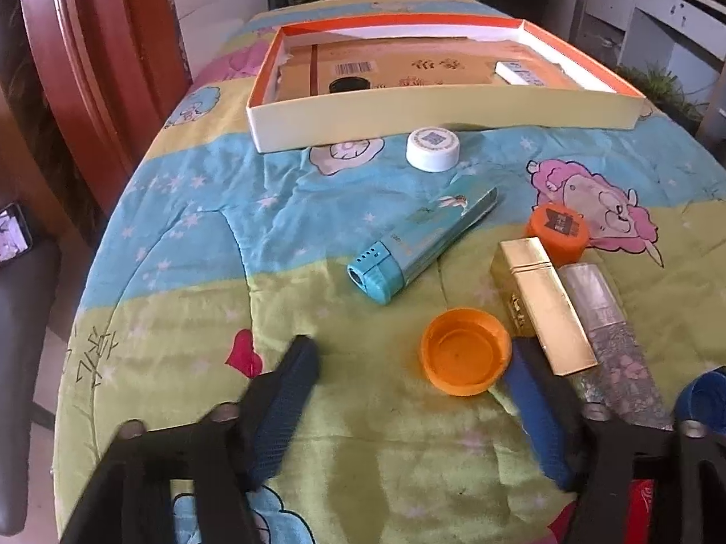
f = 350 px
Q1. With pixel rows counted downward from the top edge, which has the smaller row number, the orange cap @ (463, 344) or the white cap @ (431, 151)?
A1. the white cap

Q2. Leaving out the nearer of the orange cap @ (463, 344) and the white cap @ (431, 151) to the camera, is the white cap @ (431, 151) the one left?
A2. yes

